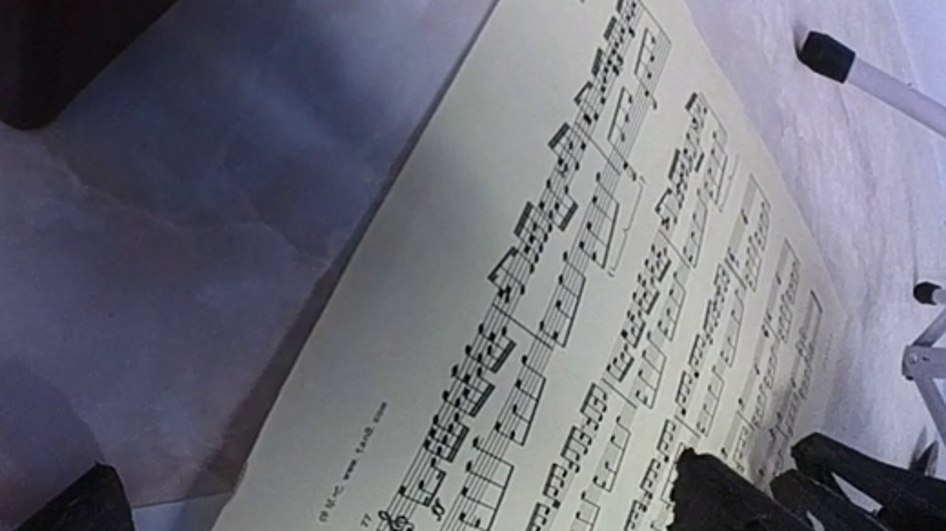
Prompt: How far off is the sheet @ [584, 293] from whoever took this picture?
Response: 6.4 inches

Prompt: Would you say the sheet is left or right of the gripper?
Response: right

